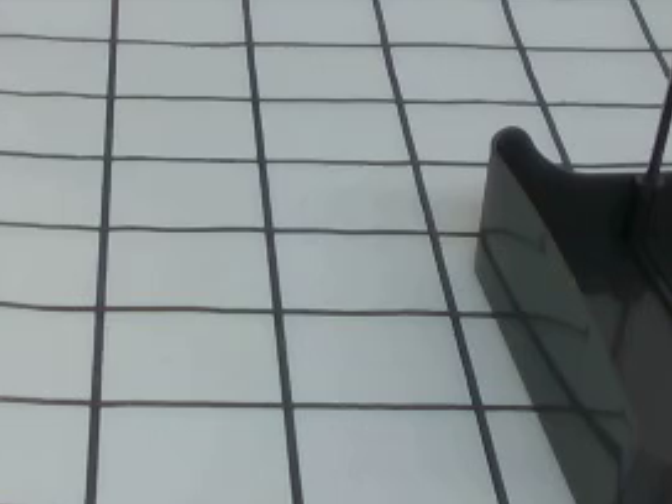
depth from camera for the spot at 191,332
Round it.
41 centimeters
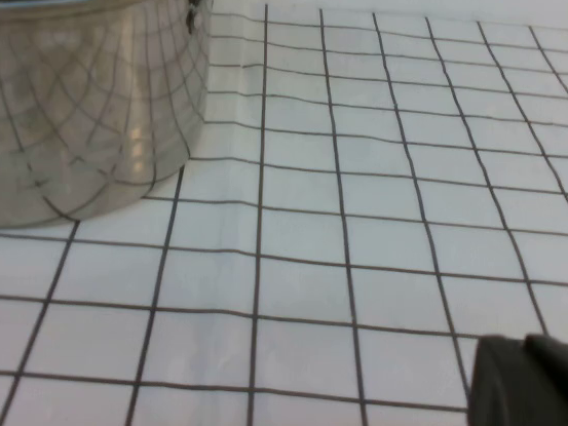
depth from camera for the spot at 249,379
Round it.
27 centimeters
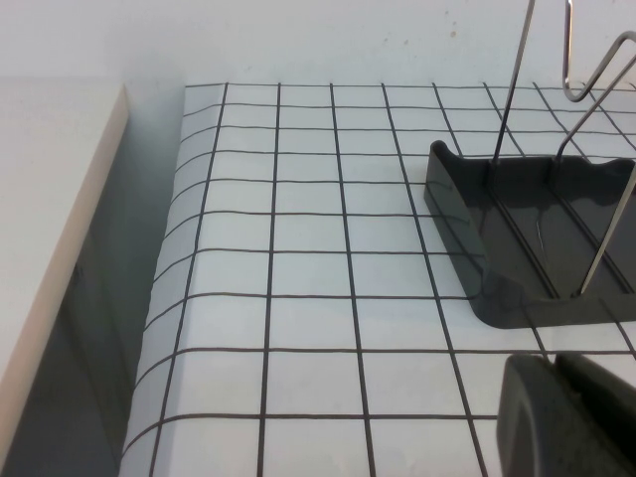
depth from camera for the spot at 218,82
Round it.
59 centimeters
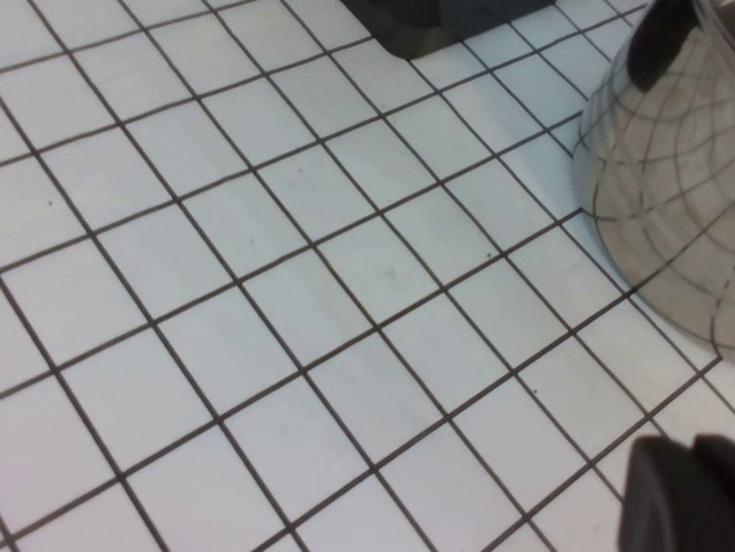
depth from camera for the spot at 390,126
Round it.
42 centimeters
